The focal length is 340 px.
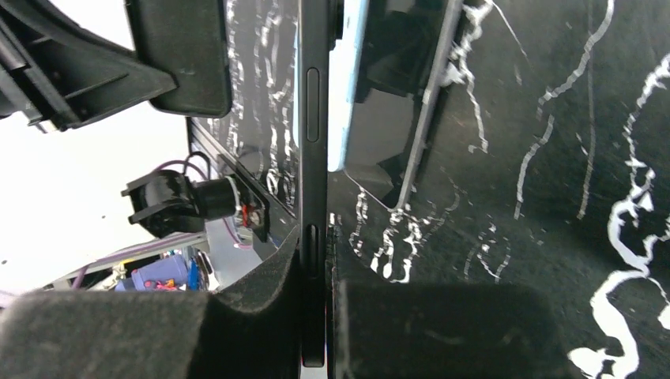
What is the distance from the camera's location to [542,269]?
0.172 meters

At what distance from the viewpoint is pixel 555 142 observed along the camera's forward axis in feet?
0.510

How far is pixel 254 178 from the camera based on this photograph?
0.491 meters

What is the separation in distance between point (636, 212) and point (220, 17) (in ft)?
0.914

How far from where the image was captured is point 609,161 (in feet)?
0.460

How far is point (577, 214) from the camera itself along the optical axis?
0.154 meters

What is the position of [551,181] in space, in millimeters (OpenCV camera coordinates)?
(102, -6, 160)

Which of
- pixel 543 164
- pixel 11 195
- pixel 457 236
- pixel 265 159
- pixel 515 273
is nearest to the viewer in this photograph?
pixel 543 164

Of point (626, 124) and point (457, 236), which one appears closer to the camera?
point (626, 124)

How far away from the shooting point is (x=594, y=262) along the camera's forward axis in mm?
152

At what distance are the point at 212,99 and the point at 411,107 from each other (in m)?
0.170

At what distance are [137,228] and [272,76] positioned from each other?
281mm

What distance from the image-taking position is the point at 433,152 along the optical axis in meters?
0.213

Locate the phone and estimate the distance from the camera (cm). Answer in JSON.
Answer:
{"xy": [387, 126], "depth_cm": 23.7}

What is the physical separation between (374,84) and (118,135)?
24.46 inches

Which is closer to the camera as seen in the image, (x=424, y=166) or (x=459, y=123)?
(x=459, y=123)

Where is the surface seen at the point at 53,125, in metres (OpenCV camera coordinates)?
(-0.217, -0.052, 0.261)

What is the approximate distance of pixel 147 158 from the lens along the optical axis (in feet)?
2.353
